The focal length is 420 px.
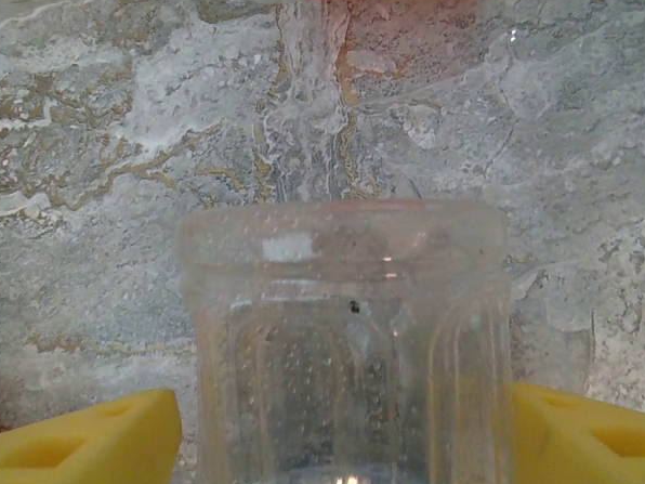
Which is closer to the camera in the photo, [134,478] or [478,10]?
[134,478]

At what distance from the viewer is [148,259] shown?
12.8 centimetres

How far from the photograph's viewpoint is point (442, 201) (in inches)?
4.58

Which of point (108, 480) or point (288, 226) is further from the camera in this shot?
point (288, 226)

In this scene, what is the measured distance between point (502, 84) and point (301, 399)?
105 millimetres

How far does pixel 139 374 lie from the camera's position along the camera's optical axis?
129 mm

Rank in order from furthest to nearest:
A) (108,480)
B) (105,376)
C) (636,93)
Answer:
(105,376), (636,93), (108,480)

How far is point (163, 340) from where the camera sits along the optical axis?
0.420 ft

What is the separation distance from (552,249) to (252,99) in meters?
0.094

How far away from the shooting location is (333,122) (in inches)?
4.74

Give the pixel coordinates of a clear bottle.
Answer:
[346, 355]

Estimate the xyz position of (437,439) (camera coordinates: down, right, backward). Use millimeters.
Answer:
(58, 34, -123)

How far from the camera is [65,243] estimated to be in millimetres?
132

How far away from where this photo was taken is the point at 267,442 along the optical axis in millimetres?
122

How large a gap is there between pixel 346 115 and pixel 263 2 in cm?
4.2

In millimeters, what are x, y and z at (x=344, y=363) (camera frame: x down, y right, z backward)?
(36, 7, -124)

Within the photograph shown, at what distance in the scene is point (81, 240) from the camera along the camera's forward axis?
5.17 inches
